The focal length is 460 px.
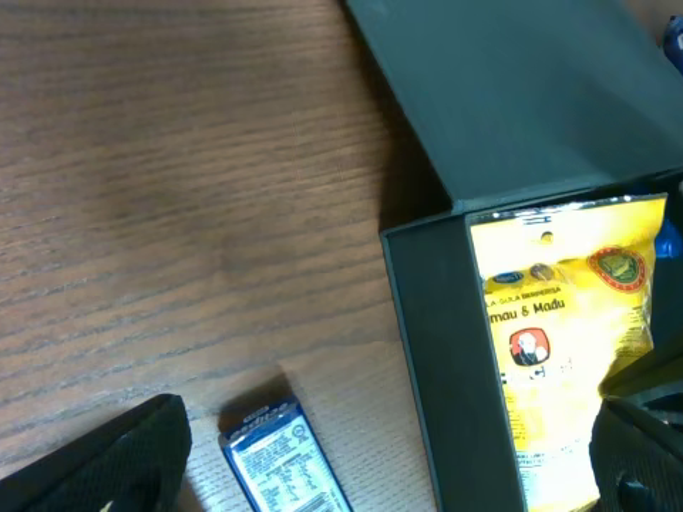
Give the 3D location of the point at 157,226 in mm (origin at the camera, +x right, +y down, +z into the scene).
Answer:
(-86, -14, 226)

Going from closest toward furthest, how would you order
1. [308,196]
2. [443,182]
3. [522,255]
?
[443,182], [522,255], [308,196]

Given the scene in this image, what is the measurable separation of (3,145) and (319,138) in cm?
13.9

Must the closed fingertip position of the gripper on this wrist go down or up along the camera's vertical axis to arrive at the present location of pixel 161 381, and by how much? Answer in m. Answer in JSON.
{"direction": "down", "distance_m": 0.025}

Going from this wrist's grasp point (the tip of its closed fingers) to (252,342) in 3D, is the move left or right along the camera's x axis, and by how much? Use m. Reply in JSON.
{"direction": "left", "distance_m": 0.052}

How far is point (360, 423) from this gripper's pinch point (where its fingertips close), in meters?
0.167

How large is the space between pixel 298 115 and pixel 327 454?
18.0 cm

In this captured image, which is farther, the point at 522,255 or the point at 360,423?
the point at 360,423

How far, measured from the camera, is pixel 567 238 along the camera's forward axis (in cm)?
21.7

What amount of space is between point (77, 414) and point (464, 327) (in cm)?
17.5

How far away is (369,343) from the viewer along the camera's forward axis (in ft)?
0.836

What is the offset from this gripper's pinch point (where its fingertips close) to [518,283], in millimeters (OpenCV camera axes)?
(77, -21, 120)

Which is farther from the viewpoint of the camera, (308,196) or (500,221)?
(308,196)

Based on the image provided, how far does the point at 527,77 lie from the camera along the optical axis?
0.235 meters

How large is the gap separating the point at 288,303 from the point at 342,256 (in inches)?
1.51

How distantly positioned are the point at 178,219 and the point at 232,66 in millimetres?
83

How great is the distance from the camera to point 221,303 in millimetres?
232

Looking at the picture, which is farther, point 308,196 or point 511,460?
point 308,196

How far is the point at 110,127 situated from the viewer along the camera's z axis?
22.2cm

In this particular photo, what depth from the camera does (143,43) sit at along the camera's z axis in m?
0.228

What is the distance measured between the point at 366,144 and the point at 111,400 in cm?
17.9

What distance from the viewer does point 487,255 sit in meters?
0.214

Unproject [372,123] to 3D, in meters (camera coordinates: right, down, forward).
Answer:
(0.018, -0.076, 0.262)

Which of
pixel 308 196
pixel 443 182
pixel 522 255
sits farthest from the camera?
pixel 308 196

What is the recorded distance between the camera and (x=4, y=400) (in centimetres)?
20.4

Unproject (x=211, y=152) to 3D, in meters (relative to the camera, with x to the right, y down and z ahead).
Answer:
(-0.063, -0.051, 0.235)

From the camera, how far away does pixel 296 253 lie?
0.245m
